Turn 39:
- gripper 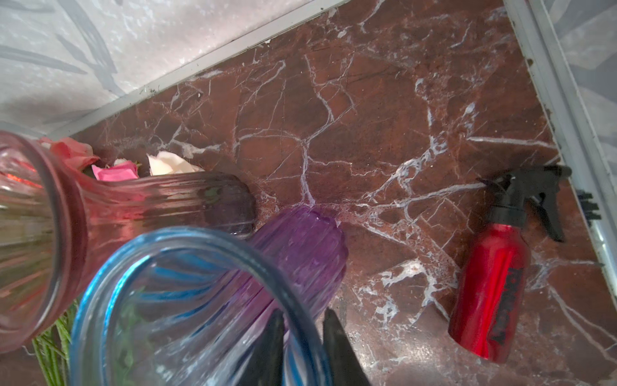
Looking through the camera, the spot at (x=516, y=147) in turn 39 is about 240 mm away.
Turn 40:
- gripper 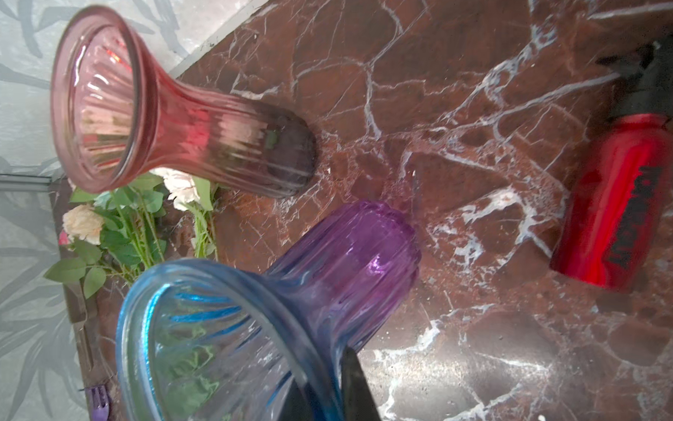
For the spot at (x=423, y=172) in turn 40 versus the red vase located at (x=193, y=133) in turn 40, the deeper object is the spot at (x=423, y=172) in turn 40.
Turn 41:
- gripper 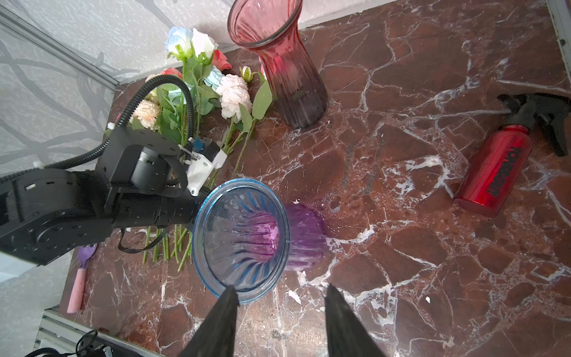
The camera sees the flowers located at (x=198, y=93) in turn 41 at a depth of 472 mm.
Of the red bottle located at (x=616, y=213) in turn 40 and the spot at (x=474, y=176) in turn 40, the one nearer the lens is the red bottle located at (x=616, y=213) in turn 40.
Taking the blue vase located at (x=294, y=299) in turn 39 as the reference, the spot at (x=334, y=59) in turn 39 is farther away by 204 mm.
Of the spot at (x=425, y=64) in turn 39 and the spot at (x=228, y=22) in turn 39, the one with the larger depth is the spot at (x=228, y=22) in turn 39.
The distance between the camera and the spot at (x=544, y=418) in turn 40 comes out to 243 mm.
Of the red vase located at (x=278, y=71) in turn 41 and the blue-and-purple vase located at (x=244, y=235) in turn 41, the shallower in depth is the blue-and-purple vase.
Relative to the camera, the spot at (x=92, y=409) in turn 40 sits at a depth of 562 mm.
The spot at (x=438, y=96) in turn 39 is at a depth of 259 mm.
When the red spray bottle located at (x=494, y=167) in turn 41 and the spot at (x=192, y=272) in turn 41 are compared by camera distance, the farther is the spot at (x=192, y=272) in turn 41.
